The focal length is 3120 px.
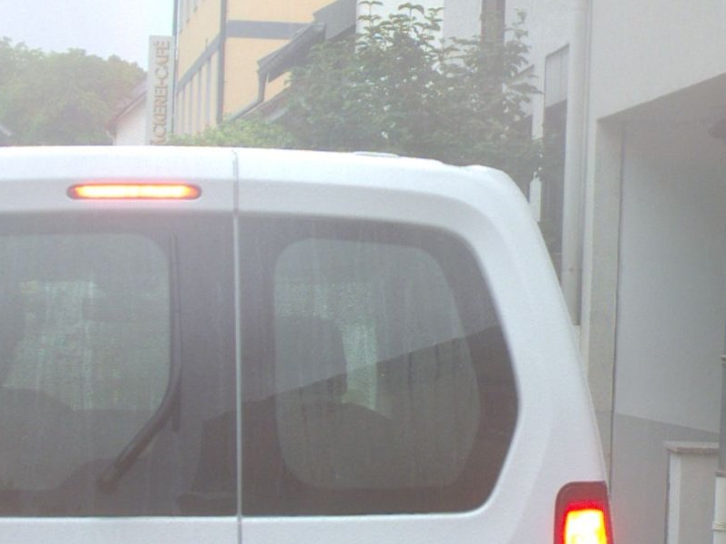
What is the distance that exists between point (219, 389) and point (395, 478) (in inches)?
13.9

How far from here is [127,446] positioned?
217 inches

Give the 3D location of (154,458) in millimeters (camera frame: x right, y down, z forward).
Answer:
(-369, 327, 5528)

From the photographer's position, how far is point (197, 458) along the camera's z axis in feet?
18.0

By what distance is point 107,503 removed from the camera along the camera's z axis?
18.1ft

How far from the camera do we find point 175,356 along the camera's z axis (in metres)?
5.52

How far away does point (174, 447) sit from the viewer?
5.52 m

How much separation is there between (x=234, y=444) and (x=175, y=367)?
177mm

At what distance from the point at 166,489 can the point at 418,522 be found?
1.48 ft

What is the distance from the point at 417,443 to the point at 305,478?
0.22 metres

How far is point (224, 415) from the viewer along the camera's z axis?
18.3ft

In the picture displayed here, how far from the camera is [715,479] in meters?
15.6

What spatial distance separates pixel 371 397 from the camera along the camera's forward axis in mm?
5609

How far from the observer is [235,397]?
5.53 meters

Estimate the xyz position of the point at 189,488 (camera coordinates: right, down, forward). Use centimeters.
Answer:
(-30, 38, 545)

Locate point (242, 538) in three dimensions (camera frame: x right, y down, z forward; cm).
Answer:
(-21, 47, 551)
